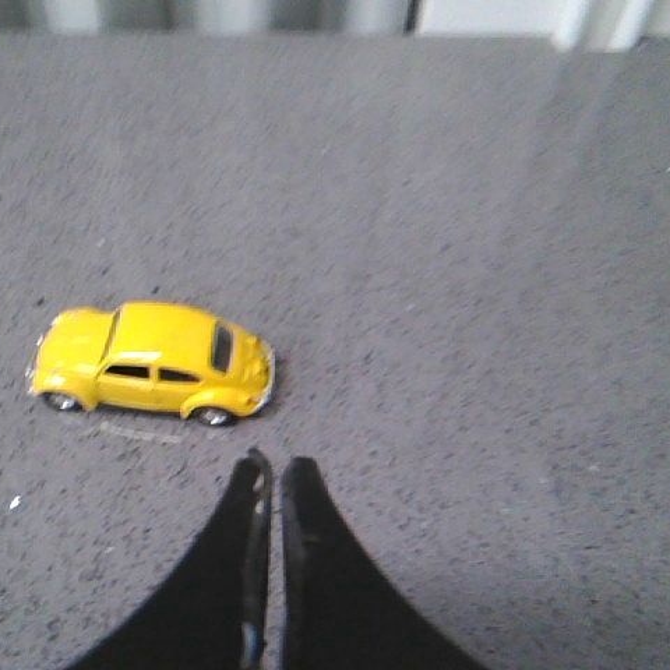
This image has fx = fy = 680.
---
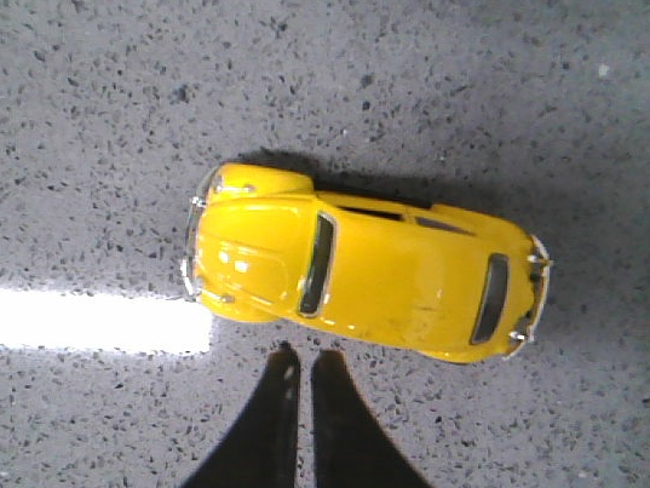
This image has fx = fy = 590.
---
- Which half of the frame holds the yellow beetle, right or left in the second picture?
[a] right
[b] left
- a
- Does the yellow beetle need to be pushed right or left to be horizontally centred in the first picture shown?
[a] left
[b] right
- b
